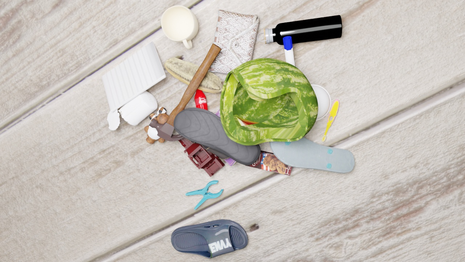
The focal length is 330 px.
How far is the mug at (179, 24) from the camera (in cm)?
97.0
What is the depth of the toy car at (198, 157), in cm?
105.3
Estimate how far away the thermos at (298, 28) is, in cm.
94.1
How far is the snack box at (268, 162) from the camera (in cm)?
103.9
